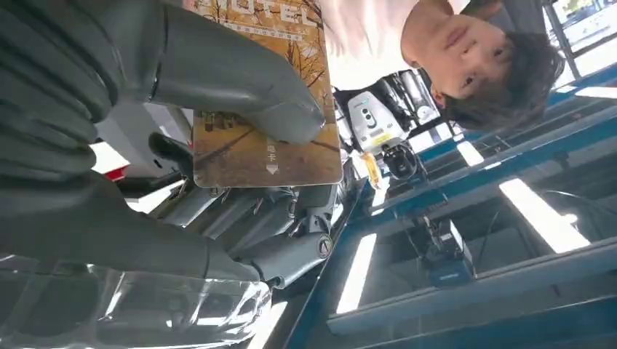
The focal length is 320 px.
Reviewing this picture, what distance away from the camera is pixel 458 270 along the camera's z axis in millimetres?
2059

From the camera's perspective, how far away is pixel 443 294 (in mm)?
2253

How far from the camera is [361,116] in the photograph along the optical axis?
1956 millimetres
